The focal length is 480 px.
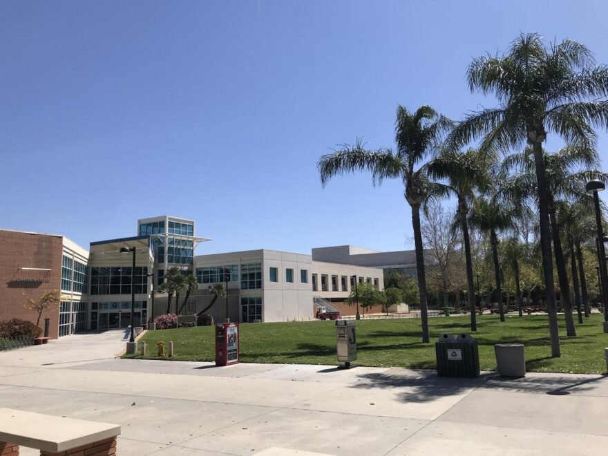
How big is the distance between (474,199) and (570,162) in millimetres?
4455

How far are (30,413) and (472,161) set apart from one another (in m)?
18.3

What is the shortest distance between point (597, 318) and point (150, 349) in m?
35.6

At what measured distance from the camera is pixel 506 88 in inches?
620

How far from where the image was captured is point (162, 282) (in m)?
60.8

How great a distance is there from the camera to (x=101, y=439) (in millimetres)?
4828

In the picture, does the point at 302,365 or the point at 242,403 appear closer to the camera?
the point at 242,403

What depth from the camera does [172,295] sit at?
57250 millimetres

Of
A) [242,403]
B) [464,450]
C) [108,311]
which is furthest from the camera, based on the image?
[108,311]

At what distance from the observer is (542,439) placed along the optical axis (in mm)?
6391

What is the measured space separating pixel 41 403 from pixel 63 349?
1710 centimetres

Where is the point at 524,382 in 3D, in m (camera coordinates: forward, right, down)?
(10.62, 4.87, 3.41)

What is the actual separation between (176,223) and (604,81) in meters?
55.9

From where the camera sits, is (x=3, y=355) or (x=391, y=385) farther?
(x=3, y=355)

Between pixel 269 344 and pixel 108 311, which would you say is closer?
pixel 269 344

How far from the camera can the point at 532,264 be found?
4609 centimetres

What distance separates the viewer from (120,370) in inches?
632

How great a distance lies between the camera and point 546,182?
2231cm

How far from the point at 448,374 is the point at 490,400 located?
277cm

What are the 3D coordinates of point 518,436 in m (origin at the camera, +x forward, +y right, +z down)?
(6.57, 2.93, 2.85)

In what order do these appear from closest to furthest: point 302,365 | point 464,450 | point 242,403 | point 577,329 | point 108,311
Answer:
1. point 464,450
2. point 242,403
3. point 302,365
4. point 577,329
5. point 108,311

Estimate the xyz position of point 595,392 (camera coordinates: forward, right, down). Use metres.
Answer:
(9.36, 5.69, 3.20)

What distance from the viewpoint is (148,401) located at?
10.4m
